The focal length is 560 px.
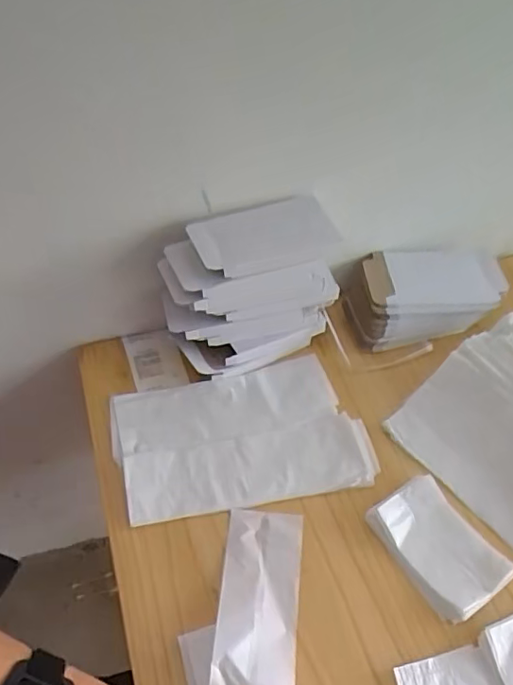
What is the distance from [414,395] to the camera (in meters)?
0.639

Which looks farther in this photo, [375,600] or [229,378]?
[229,378]

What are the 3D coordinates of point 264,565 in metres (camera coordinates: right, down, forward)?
(0.007, 0.215, 0.525)

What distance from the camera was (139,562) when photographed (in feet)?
1.724

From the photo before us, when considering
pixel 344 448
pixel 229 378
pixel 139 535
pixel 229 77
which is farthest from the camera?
pixel 229 378

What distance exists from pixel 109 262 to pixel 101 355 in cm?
11.6

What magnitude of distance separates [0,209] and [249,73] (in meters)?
0.251

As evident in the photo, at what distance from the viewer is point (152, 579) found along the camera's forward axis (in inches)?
20.27

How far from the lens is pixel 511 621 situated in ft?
1.522

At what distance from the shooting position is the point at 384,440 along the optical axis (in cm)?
61.5

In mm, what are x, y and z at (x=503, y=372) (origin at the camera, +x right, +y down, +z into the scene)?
(275, 34, 607)

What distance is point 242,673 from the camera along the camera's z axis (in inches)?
17.20

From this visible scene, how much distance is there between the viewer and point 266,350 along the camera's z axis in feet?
2.195

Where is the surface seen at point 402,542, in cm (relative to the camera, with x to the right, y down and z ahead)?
(14.2, 19.5, 52.3)

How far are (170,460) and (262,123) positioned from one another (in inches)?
13.47

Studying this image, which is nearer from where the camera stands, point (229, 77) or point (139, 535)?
point (229, 77)

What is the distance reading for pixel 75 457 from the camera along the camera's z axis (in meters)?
0.832

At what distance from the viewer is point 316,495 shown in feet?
1.854

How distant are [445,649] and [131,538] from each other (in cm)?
30.7

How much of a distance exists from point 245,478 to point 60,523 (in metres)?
0.505

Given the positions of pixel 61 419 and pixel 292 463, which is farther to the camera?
pixel 61 419

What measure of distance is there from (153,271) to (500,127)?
434 mm

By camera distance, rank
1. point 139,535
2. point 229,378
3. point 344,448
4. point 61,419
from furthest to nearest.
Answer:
point 61,419 → point 229,378 → point 344,448 → point 139,535
